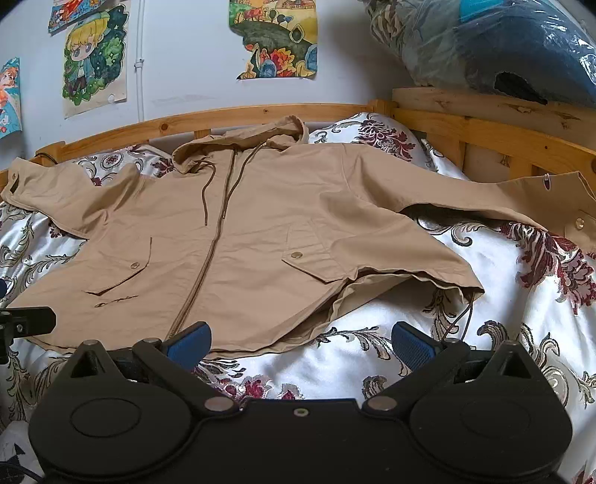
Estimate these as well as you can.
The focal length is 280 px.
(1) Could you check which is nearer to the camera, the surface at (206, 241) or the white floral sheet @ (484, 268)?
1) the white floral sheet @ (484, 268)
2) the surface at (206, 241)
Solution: 1
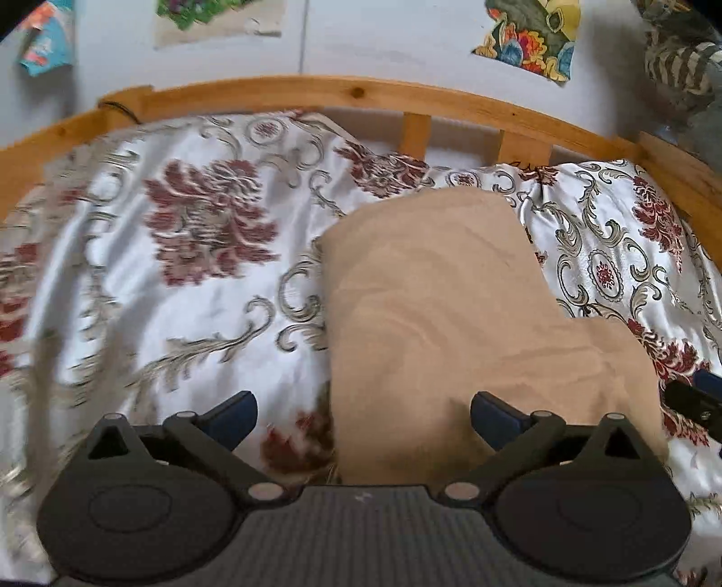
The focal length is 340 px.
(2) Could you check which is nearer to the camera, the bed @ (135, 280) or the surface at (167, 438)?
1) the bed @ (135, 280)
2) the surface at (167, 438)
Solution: 2
